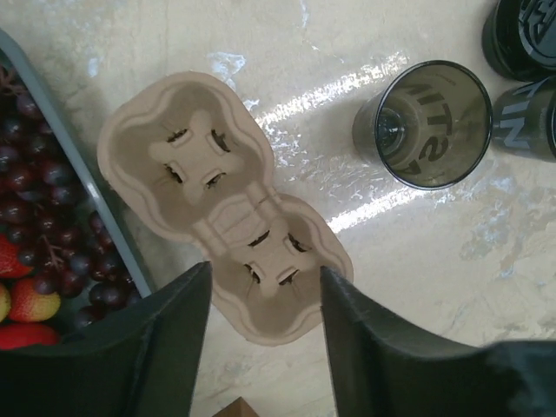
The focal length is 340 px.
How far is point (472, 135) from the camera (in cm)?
25.1
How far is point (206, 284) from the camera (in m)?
0.13
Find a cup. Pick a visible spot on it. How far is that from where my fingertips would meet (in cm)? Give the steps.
Where the fingertips would meet: at (264, 267), depth ≈ 14.8 cm
Cup: at (524, 128), depth ≈ 28.1 cm
Ahead = object depth − fingertip depth = 28.1 − 14.8 = 13.3 cm
Right of the fingertips ≈ 21.0 cm
Down from the fingertips ≈ -9.4 cm
Distance = √(ahead² + right² + down²) = √(13.3² + 21.0² + (-9.4)²) = 26.6 cm
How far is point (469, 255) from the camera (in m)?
0.36
